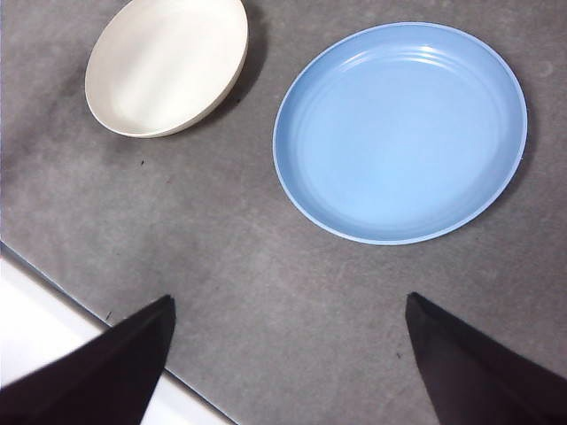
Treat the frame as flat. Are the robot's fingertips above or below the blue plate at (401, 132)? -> Below
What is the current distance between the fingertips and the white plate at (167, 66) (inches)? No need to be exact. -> 16 in
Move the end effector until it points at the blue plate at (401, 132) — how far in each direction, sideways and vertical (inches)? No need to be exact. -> Right 4 in and up 0 in
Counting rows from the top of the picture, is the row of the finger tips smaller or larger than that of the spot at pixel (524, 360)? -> Smaller
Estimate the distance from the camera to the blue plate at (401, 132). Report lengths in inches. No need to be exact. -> 14 in
